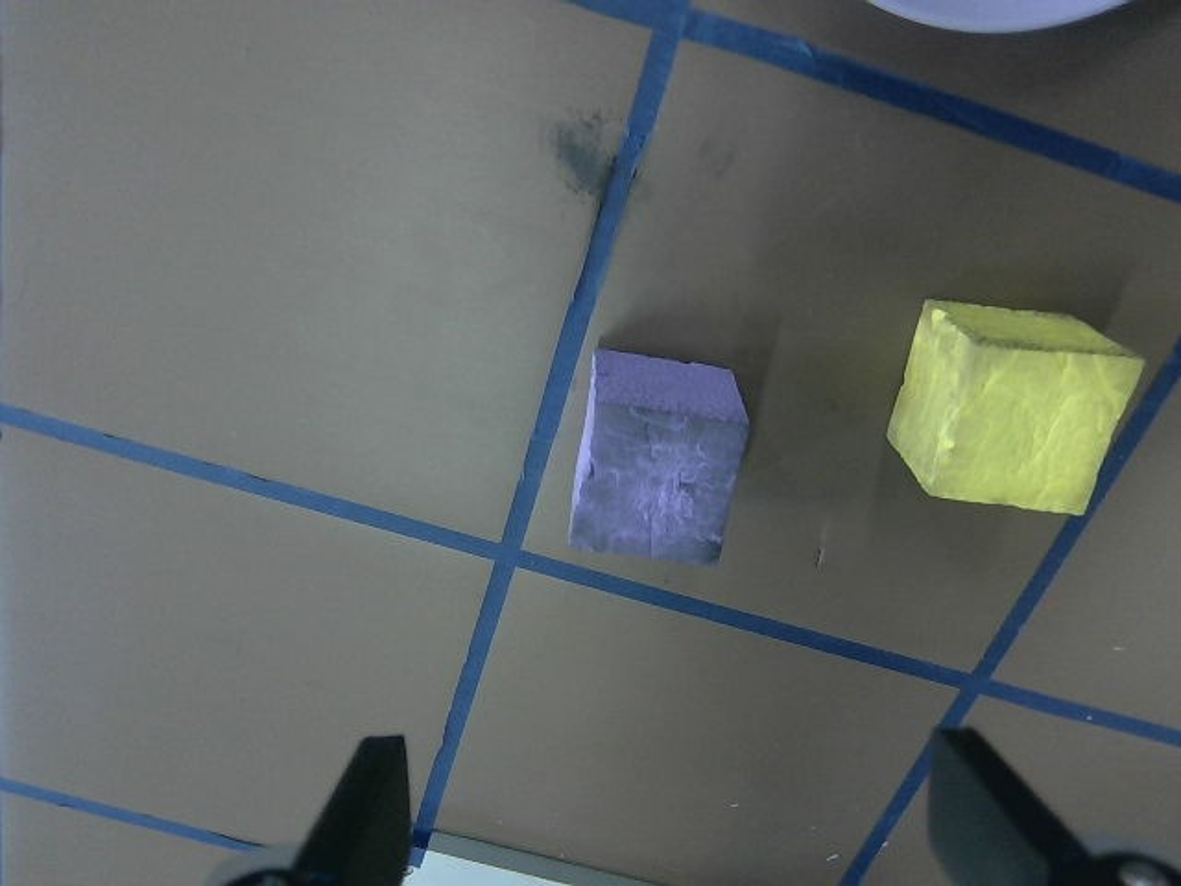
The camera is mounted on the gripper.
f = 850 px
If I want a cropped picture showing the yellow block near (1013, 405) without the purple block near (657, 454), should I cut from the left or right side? left
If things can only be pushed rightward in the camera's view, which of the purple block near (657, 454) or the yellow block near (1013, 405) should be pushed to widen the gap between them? the yellow block
